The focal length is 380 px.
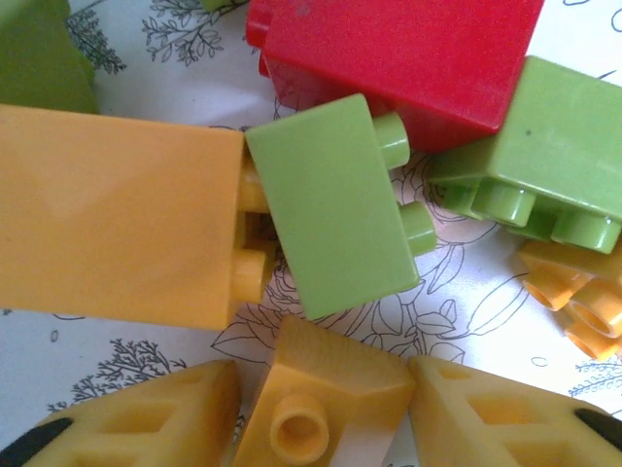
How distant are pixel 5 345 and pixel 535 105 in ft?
0.407

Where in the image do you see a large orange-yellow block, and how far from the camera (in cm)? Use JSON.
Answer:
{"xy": [117, 229], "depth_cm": 5.7}

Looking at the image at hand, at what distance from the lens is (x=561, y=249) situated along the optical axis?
7.7 centimetres

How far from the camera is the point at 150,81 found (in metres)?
0.086

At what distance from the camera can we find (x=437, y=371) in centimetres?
7.9

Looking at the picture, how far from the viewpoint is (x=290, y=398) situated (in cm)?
6.8

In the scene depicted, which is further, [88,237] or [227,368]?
[227,368]

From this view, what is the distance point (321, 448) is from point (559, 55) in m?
0.099

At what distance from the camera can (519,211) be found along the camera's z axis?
62 millimetres

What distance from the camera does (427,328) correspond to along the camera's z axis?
93 mm

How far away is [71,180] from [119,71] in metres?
0.042

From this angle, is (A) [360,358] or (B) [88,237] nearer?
(B) [88,237]

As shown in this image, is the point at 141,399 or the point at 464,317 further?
the point at 464,317

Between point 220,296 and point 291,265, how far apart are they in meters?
0.012

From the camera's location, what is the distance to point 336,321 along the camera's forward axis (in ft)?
0.303

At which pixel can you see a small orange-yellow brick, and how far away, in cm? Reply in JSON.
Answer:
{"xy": [321, 404], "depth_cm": 6.9}

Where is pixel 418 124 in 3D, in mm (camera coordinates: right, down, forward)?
(18, -19, 66)

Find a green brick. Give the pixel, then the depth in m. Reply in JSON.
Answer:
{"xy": [335, 204], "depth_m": 0.059}

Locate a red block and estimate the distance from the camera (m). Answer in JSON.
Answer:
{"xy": [408, 53], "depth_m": 0.056}

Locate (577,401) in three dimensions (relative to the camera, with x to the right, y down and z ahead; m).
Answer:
(0.047, 0.030, 0.067)

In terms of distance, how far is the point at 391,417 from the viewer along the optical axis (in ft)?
0.254
